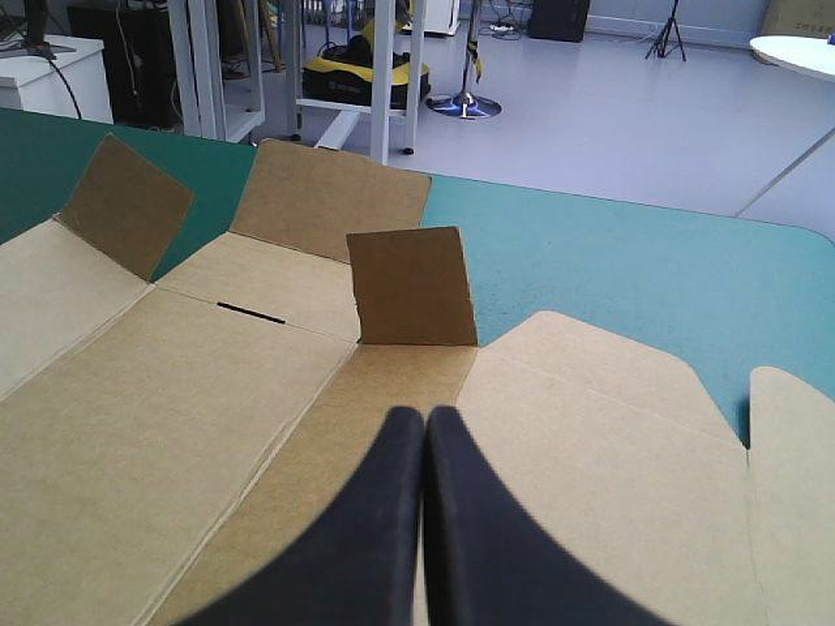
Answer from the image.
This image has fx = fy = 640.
Q: The box located at (157,419) closer than 140 mm to the fingertips? Reply YES or NO.
A: NO
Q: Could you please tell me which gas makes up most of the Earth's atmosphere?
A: Nitrogen
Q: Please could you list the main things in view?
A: Unfolded cardboard, green tabletop, dark gripper fingers, metal frames, yellow and black bag, tripod, round white table
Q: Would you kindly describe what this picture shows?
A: A flattened brown cardboard box with some flaps sticking up lies on a green surface in front of dark gripper fingers, with a room containing metal frames and other equipment behind it.
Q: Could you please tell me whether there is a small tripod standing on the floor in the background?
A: Yes, there is.
